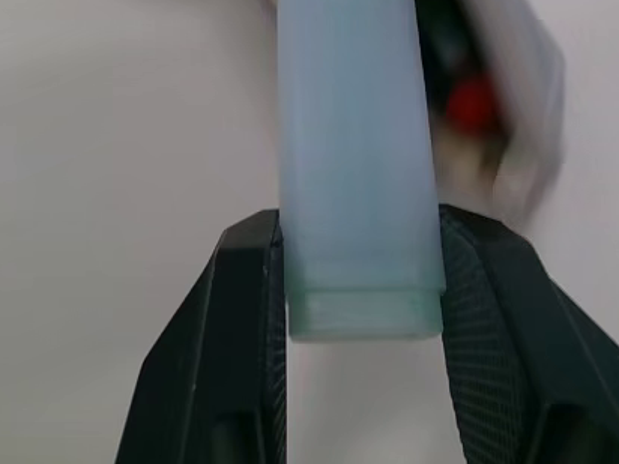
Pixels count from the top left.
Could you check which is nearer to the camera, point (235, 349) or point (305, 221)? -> point (235, 349)
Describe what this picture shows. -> Two black gripper jaws with ridged inner pads grip a pale blue-green elongated object above a plain light surface, with a blurry white container holding dark and red items behind it.
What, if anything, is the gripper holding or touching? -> It is holding a pale blue-green, smooth, elongated object between its two jaws.
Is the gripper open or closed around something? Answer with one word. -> Closed
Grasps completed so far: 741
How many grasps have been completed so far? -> 741 grasps
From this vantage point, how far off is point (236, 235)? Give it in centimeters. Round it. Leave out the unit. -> 8
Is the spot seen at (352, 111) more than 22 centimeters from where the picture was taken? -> no
